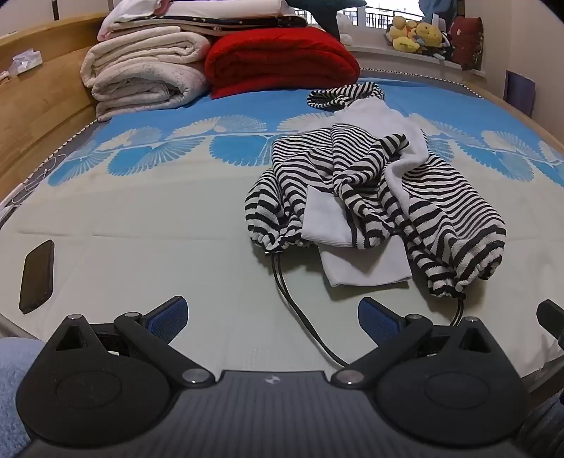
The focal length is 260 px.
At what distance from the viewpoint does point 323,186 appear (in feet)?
1.15

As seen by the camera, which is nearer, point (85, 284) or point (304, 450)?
point (304, 450)

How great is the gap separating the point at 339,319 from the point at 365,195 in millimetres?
164

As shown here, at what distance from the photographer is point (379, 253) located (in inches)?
11.52

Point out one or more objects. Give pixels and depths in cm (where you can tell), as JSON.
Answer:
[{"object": "black phone", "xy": [36, 277]}, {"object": "bed sheet", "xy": [141, 229], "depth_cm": 39.2}, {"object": "black drawstring", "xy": [300, 314], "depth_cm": 26.4}, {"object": "red blanket", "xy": [282, 59], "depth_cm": 80.2}, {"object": "crumpled black-and-white striped garment", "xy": [370, 184], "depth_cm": 33.7}]

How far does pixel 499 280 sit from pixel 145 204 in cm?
58.2

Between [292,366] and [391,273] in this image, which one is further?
[391,273]

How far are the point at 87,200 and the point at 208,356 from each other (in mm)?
485

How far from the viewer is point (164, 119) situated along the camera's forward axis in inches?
31.51

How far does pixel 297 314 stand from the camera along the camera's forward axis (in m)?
0.27

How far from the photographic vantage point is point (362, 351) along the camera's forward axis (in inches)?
9.11

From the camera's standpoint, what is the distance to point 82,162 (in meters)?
0.66

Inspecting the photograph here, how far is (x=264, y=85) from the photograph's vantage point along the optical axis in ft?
2.93

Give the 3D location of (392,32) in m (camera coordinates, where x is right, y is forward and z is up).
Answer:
(0.678, 1.121, 1.222)

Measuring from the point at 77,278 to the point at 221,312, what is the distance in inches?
10.19

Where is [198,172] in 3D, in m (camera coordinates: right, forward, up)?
(-0.162, 0.502, 0.126)

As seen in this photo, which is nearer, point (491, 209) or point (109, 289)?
point (491, 209)

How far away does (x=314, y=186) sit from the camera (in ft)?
1.15
